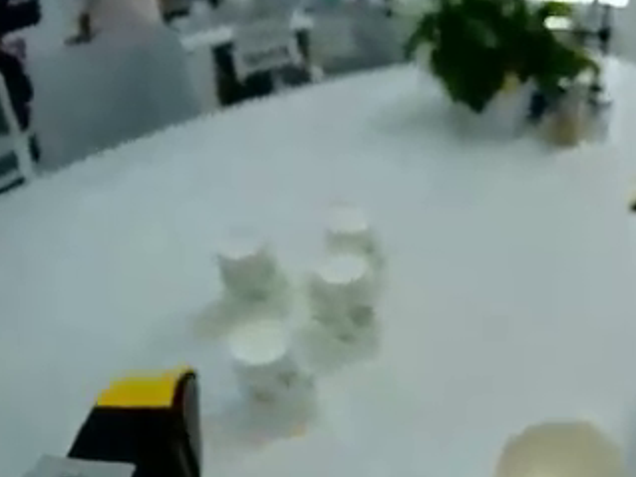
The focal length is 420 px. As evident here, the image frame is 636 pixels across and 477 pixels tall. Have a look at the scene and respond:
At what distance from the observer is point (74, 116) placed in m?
0.95

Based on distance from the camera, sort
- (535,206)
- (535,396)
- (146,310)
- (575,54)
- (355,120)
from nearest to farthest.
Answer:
(535,396), (146,310), (535,206), (575,54), (355,120)

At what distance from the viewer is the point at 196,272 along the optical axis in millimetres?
526

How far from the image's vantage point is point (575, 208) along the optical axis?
0.53m

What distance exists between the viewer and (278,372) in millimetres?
295

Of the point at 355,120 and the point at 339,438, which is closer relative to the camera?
the point at 339,438

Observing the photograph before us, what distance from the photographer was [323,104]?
1049 mm

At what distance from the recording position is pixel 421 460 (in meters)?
0.29

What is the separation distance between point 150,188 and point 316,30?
7.948ft

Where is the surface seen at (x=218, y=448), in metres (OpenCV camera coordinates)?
(-0.093, 0.174, 0.322)

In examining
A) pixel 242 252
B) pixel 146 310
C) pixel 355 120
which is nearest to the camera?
pixel 242 252

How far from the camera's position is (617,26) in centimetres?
379.8

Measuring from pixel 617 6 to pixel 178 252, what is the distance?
5670mm

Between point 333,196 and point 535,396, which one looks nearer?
point 535,396

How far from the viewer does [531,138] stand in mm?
749

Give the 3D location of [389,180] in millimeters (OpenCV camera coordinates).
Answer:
(113, -91, 662)

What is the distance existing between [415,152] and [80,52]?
0.89 meters

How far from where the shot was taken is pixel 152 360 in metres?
0.41

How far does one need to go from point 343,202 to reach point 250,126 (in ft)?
1.47

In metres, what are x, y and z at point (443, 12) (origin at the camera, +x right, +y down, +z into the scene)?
(0.215, -0.415, 0.679)

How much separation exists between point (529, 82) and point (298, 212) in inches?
21.26

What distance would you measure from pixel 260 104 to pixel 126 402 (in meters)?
1.10

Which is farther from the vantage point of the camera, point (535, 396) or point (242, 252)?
point (242, 252)
